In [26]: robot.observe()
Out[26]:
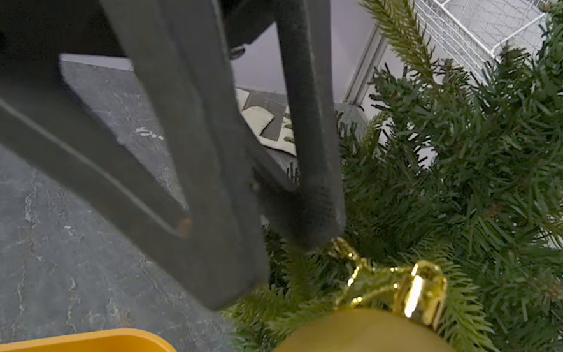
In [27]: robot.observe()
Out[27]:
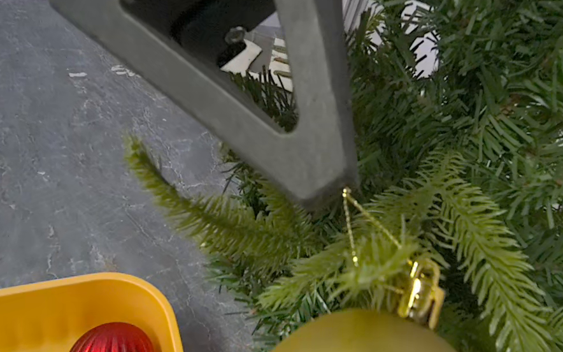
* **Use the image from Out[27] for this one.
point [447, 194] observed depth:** 14.9 centimeters.
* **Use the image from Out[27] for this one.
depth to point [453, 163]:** 17.6 centimeters.
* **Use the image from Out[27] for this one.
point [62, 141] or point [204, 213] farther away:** Point [62, 141].
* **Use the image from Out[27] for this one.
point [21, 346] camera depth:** 35.5 centimeters.
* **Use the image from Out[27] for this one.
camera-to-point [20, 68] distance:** 56.8 centimeters.
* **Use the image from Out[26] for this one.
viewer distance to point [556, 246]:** 22.1 centimeters.
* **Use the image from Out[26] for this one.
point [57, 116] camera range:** 8.4 centimeters.
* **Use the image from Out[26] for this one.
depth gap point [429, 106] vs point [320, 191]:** 9.2 centimeters.
